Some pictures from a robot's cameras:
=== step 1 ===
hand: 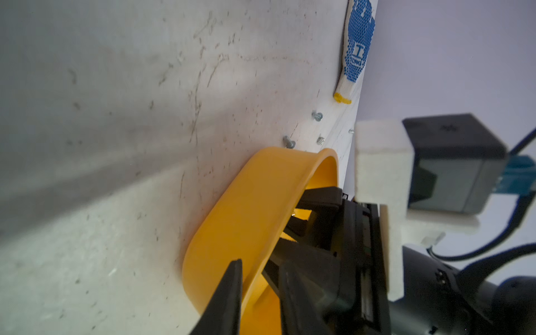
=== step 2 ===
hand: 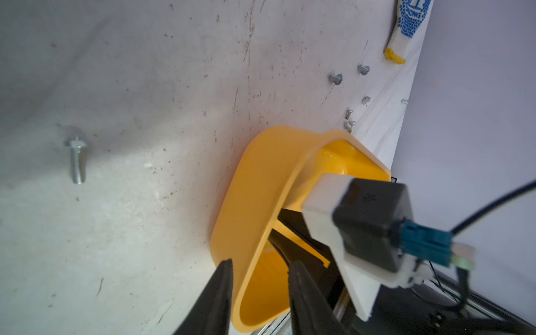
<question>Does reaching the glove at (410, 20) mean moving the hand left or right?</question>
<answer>right</answer>
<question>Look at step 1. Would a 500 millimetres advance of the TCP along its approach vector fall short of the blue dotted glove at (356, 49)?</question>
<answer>nope</answer>
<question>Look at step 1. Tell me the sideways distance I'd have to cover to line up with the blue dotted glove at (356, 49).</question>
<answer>155 millimetres to the right</answer>
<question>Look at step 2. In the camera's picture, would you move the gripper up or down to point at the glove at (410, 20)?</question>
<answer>up</answer>
